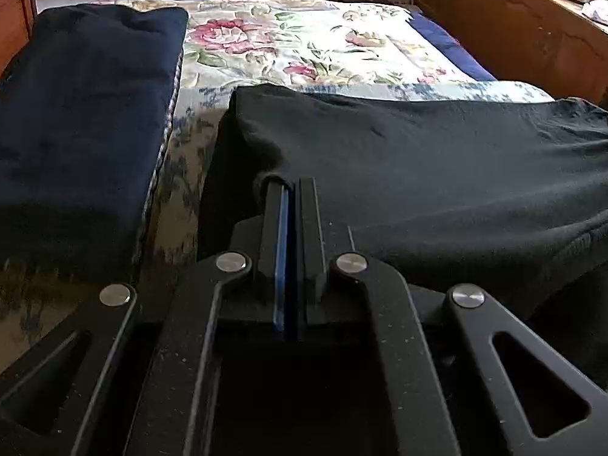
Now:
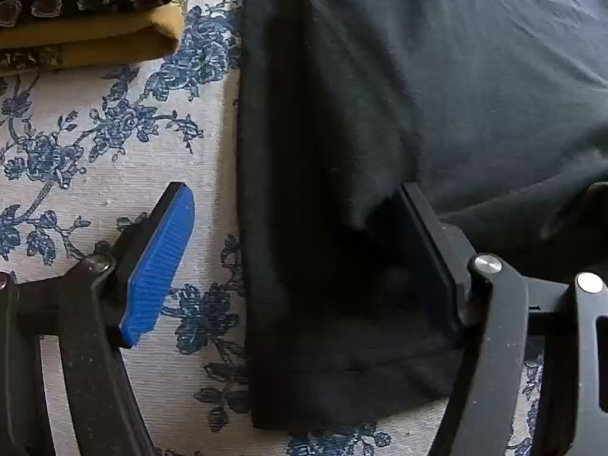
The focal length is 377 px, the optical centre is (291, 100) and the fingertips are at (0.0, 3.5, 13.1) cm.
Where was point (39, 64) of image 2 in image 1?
[44, 298]
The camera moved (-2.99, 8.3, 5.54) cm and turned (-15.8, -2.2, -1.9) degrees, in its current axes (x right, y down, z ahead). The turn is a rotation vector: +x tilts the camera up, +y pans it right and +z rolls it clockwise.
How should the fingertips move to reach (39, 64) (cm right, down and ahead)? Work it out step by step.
In image 1: (44, 298)
Lens distortion: too large to triangulate
Estimated depth ≈ 14.9 cm
Right of the camera ≈ -12.0 cm
Down from the camera ≈ -1.7 cm
From the fingertips = (right, down, depth) - fingertips = (-12.0, -1.7, 14.9) - (0.0, 3.5, 13.1) = (-12.0, -5.2, 1.8) cm
Is that point where the fingertips would close? no
